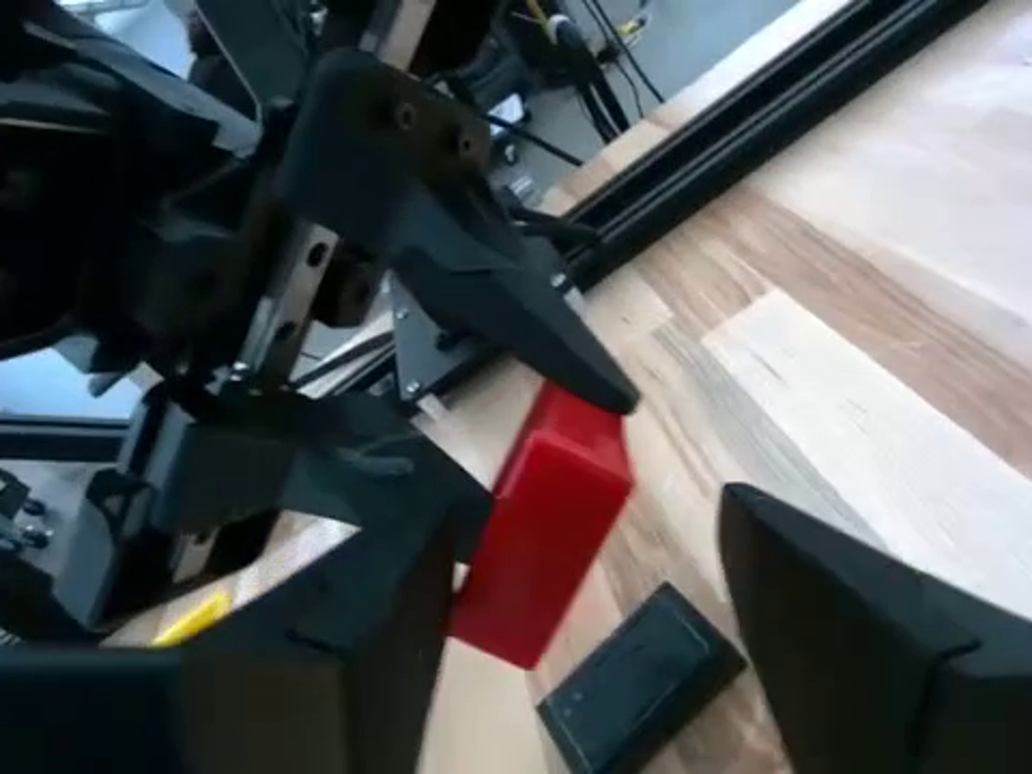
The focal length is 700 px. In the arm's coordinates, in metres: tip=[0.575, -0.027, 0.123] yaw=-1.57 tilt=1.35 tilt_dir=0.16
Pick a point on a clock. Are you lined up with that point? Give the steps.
Clock: pixel (542, 523)
Spot straight below the gripper: (595, 511)
Error right in the picture ≈ -0.005 m
Error up in the picture ≈ -0.006 m
Picture right, in the arm's axes = (cos(yaw), sin(yaw)) = (cos(-1.57), sin(-1.57)) = (0.001, -1.000)
Picture up, in the arm's axes = (-sin(yaw), cos(yaw)) = (1.000, 0.001)
Move = error right · picture right + error up · picture up = -0.005 · (0.001, -1.000) + (-0.006) · (1.000, 0.001) = (-0.006, 0.005) m
Target = tip + move = (0.575, -0.027) + (-0.006, 0.005) = (0.569, -0.022) m
Distance to move = √((-0.006)² + 0.005²) = 0.008 m
Lined up (within 0.02 m)? 0.008 < 0.02, so yes
